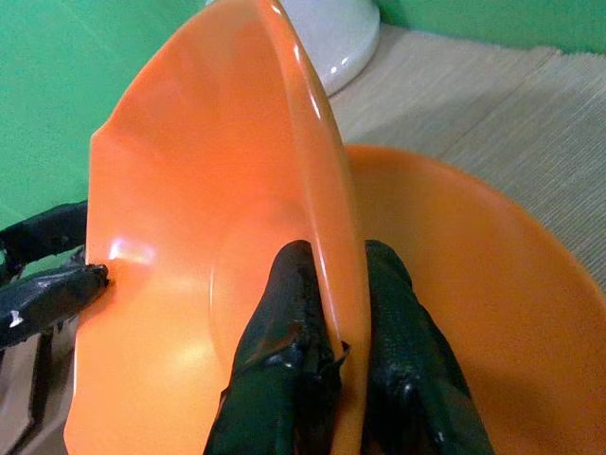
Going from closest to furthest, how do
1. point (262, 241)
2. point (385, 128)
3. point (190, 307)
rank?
point (262, 241) → point (190, 307) → point (385, 128)

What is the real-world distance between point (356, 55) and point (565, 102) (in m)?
0.149

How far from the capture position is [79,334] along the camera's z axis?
0.194 m

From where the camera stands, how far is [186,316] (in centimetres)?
19.0

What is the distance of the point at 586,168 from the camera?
147mm

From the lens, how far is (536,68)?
18.7cm

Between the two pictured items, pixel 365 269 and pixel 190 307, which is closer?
pixel 365 269

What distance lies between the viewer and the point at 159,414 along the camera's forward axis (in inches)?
6.84

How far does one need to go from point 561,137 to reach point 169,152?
0.170 meters

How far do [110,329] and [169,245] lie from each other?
54mm

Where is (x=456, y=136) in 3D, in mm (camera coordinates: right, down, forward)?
(79, -45, 197)

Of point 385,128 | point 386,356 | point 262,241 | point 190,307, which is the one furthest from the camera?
point 385,128

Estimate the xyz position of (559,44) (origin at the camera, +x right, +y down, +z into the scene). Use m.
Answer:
(0.116, -0.082, 0.173)

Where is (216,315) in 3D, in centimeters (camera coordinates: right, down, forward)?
(-4.1, 4.3, 17.9)

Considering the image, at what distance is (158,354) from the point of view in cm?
18.9

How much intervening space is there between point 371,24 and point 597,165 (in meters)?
0.188

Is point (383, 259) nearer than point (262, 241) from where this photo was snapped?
Yes

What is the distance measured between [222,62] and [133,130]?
75mm

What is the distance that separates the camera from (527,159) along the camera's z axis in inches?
6.43

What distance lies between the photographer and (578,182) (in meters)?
0.145

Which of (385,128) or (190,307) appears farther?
(385,128)

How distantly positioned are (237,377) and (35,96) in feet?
1.239

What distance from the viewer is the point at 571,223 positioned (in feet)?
0.442
